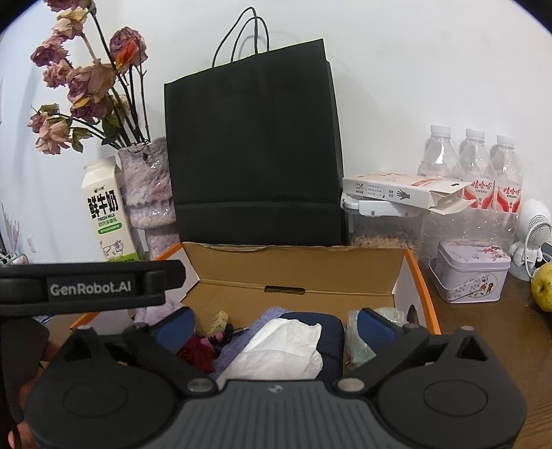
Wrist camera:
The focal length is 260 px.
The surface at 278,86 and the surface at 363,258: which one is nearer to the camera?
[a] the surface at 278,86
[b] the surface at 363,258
a
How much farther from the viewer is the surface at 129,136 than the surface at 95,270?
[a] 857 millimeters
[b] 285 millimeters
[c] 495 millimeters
b
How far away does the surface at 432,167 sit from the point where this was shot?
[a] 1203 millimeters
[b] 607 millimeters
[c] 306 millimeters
c
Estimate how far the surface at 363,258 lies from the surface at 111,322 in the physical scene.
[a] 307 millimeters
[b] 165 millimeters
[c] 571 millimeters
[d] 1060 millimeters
a
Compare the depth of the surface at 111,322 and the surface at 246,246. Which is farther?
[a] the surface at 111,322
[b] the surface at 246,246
b
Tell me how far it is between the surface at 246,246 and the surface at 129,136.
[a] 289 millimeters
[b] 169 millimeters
a
